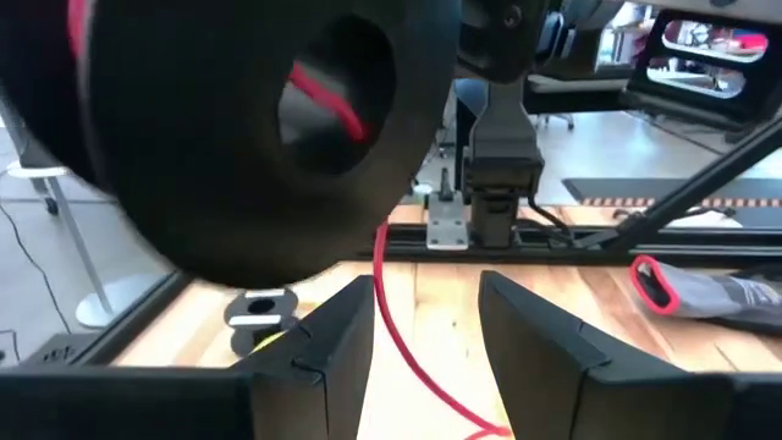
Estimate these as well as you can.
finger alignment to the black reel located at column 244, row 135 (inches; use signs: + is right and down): -1.1, -1.9
